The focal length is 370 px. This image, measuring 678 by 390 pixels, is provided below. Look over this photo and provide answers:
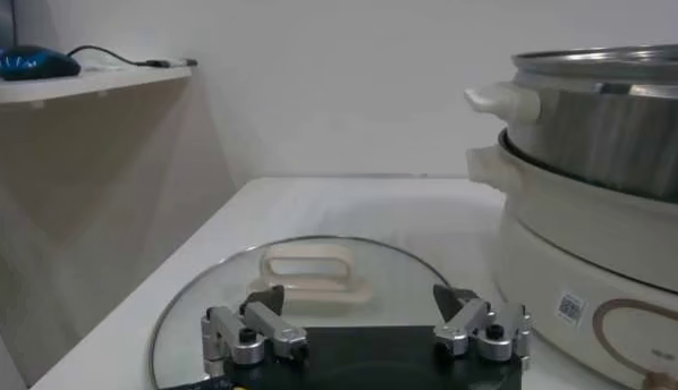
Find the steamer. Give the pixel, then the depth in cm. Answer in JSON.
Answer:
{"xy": [609, 117], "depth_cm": 21.6}

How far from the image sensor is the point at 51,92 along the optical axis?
406mm

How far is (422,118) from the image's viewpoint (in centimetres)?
64.8

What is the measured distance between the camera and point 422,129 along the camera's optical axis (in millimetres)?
655

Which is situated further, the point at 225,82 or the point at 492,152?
the point at 225,82

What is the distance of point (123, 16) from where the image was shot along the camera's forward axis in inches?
25.73

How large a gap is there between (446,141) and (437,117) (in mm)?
45

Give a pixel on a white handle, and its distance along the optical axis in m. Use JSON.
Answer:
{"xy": [310, 270], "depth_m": 0.349}

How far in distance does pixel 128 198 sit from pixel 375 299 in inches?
25.31

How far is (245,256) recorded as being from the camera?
17.68 inches

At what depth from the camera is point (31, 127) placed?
745 mm

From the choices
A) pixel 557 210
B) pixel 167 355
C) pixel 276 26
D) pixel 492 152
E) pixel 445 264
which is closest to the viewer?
pixel 557 210

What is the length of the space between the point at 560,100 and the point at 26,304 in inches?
47.73

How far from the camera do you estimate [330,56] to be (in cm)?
63.1

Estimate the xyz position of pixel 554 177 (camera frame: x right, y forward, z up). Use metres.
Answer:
(0.148, 0.253, 0.012)

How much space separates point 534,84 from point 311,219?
34.8cm

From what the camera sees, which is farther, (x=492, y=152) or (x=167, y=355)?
(x=492, y=152)

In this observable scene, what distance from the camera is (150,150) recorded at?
73.4cm

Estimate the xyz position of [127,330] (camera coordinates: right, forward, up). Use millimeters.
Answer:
(-196, 340, -125)
